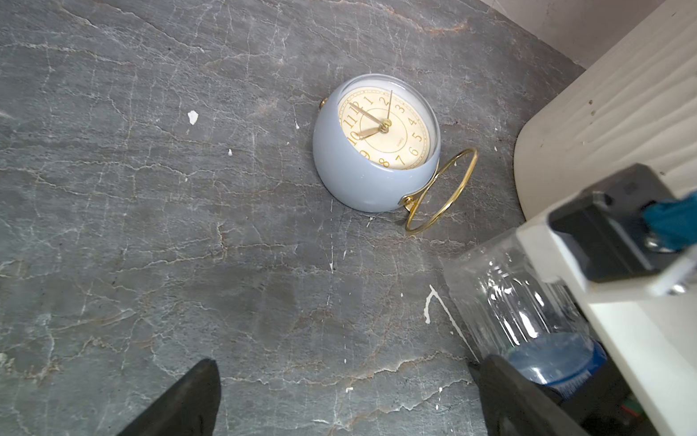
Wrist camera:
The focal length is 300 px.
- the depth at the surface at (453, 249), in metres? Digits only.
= 0.237
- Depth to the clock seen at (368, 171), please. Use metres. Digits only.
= 0.179
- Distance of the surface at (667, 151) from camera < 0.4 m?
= yes
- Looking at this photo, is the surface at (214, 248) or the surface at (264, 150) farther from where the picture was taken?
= surface at (264, 150)
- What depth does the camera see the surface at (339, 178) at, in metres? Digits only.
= 0.189
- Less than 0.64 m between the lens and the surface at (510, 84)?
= yes
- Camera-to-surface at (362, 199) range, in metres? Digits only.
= 0.195
